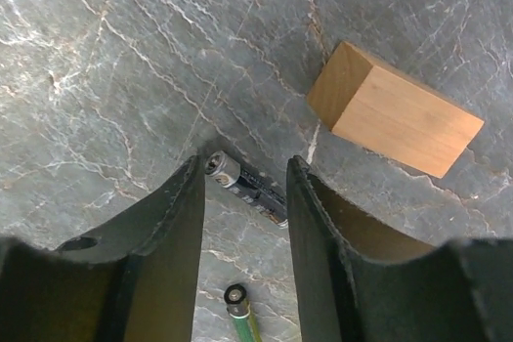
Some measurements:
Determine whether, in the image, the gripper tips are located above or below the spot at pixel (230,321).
above
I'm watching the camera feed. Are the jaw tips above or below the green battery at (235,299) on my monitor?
above
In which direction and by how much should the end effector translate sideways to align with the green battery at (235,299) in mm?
left by 5
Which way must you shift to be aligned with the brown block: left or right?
right
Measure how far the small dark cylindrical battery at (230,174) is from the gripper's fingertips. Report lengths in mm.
7
